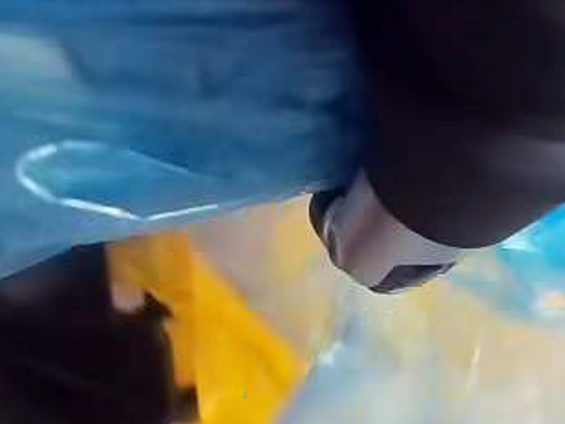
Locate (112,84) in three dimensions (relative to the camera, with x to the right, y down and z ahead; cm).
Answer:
(-2.9, -2.2, 10.1)

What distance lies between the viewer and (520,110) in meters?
0.070

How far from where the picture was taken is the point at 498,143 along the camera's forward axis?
0.253 ft

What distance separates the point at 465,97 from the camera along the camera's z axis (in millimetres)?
75

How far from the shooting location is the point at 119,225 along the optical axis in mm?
114

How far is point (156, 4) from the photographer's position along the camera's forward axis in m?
0.099

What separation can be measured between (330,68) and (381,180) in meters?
0.023

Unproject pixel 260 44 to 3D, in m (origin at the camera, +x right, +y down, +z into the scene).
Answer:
(-0.004, -0.031, 0.101)

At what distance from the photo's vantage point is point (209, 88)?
104 mm

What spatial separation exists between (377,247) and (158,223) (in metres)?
0.044

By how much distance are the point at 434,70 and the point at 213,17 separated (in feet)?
0.141

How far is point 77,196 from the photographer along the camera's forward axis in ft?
0.354

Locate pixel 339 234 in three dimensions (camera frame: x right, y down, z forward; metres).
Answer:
(0.012, 0.005, 0.119)

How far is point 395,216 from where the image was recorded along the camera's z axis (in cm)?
10.1

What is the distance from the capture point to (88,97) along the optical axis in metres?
0.101
